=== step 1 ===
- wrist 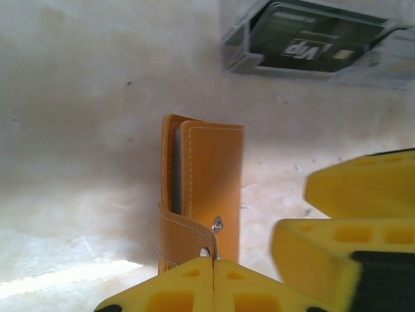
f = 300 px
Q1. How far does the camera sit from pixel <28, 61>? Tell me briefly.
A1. 15.3 cm, roughly.

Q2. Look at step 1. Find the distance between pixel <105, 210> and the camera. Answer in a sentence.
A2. It's roughly 17.2 cm from the lens.

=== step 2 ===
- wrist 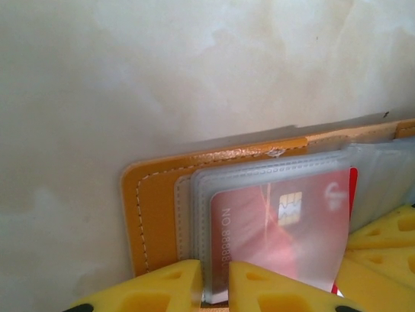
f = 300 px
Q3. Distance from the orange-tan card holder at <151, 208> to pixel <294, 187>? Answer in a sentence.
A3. It's about 4.4 cm.

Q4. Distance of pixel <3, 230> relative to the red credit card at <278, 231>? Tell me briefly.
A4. Approximately 7.5 cm.

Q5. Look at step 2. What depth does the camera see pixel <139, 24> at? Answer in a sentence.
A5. The camera is 6.9 cm from pixel <139, 24>.

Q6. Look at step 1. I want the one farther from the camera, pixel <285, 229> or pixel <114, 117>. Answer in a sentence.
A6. Pixel <114, 117> sits farther back.

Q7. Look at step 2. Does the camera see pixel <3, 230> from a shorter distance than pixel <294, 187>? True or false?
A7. True.

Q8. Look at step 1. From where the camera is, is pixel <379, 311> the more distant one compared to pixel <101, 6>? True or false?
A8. False.

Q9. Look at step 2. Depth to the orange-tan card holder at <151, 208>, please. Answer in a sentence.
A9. That's 8.0 cm.

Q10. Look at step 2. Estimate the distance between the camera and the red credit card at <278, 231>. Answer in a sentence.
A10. I'd say 9.5 cm.

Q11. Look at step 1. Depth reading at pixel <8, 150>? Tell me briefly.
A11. Looks like 15.1 cm.

